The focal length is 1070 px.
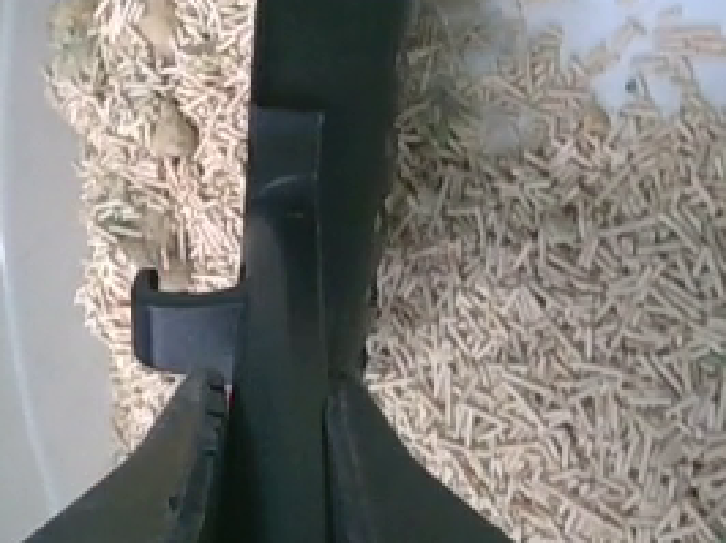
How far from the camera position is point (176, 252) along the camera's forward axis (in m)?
0.272

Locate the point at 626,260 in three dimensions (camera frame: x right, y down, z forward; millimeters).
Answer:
(51, -2, 211)

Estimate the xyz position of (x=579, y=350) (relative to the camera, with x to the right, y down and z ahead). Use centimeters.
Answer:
(4.3, 1.6, 21.6)

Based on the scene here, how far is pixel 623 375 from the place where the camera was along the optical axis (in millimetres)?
212

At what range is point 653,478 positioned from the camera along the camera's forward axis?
21.0cm

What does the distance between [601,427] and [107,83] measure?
151 mm

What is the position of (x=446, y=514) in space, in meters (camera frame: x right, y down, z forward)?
(0.007, 0.022, 0.096)

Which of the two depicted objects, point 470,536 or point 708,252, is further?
point 708,252

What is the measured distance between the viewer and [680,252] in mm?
204

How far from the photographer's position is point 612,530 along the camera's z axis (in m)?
0.215

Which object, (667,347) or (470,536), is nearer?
(470,536)

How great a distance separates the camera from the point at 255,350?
0.448 ft

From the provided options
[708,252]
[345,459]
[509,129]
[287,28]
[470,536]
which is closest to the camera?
[470,536]

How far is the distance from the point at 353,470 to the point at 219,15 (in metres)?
0.180

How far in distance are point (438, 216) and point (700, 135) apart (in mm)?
58

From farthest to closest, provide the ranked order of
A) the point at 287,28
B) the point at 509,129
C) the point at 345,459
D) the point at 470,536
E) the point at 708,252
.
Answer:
the point at 509,129 → the point at 708,252 → the point at 287,28 → the point at 345,459 → the point at 470,536

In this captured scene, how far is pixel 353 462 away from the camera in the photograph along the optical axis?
10.9 centimetres

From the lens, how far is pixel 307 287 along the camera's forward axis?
15.0cm

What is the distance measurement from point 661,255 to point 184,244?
12.1 cm

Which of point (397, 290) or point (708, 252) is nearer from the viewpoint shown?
point (708, 252)

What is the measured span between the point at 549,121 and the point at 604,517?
0.264 ft

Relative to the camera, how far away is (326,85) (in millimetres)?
176
